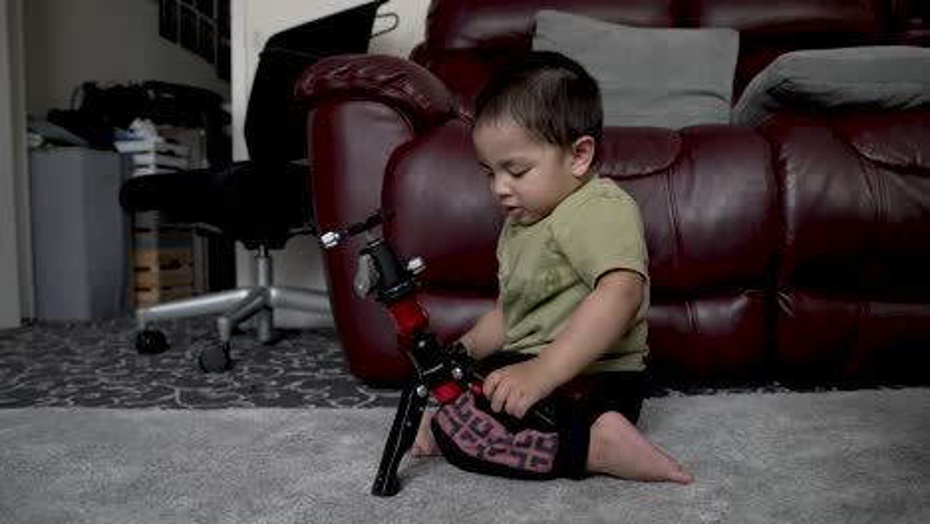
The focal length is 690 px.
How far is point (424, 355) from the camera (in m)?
0.736
